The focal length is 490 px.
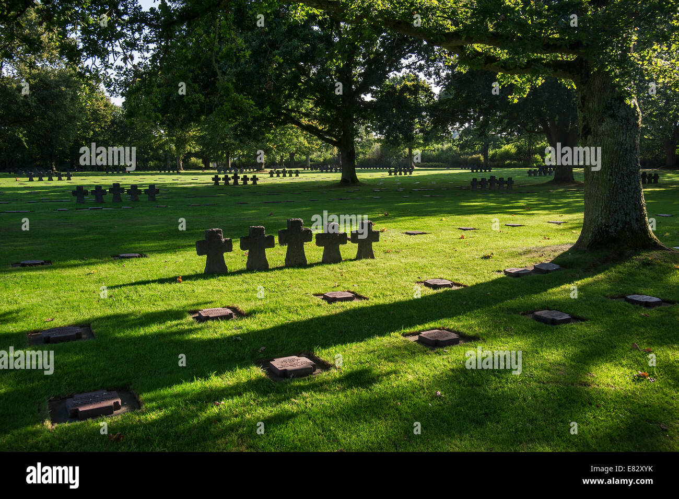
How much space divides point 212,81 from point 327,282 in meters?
18.5

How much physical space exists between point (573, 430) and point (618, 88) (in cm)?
681

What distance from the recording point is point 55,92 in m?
42.8

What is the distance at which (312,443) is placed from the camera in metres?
3.38

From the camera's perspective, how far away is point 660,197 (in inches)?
886

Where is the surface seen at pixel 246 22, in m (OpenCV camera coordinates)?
(-2.64, -6.46, 13.89)

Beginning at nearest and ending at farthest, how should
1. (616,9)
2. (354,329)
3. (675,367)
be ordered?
(675,367) < (354,329) < (616,9)

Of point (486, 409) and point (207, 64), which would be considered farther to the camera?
point (207, 64)

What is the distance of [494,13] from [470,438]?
282 inches

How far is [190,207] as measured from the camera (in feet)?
66.7

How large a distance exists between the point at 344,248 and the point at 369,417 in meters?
7.59

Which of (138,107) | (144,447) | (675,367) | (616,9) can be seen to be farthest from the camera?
(138,107)

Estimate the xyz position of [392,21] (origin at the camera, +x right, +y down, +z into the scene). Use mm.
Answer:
(998, -4286, 9195)

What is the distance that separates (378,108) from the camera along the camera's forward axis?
3005 cm

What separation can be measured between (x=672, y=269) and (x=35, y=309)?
9.81 m

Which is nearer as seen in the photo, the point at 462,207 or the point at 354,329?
the point at 354,329

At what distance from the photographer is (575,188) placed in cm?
2947

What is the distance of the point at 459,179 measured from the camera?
44.3 m

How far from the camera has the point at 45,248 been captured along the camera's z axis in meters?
10.9

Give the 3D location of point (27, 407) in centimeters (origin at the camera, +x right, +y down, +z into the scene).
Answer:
(-250, 127, 392)

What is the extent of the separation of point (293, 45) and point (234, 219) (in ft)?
48.2

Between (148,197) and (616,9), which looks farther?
(148,197)

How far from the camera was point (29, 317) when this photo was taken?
6156 mm
